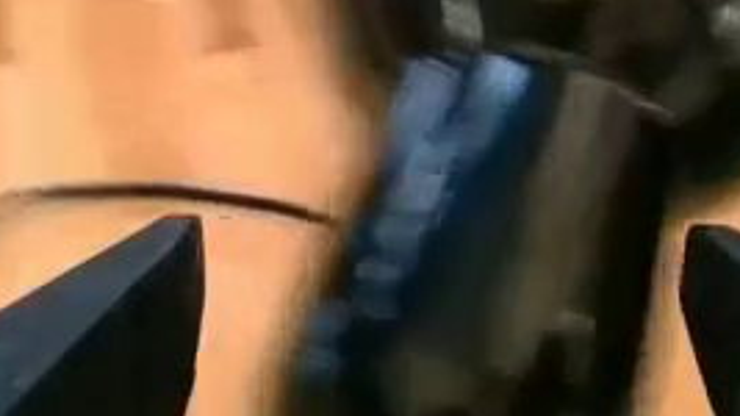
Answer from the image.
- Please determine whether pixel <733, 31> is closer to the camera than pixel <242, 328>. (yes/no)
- yes
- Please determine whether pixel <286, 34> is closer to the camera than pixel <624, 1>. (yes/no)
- no
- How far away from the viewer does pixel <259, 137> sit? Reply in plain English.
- I'd say 47.7 centimeters.
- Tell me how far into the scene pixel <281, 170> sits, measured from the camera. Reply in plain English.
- I'd estimate 47.2 centimeters.
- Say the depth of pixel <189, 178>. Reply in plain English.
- It's about 46.8 centimeters away.
